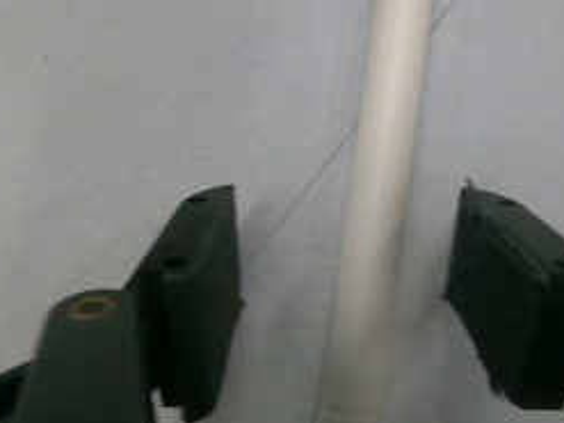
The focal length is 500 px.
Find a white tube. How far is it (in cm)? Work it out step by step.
Position in the image: (355, 364)
Opposite edges: (342, 253), (399, 260)
Size in the image = sqrt((399 - 342)**2 + (260 - 253)**2) = 57 px
Actual size ~ 1.2 cm
Distance = focal length * actual size / size in the image = 500 * 1.2 / 57 = 10.5 cm
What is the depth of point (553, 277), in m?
0.069
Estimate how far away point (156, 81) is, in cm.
11.1
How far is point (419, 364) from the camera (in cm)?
10.9
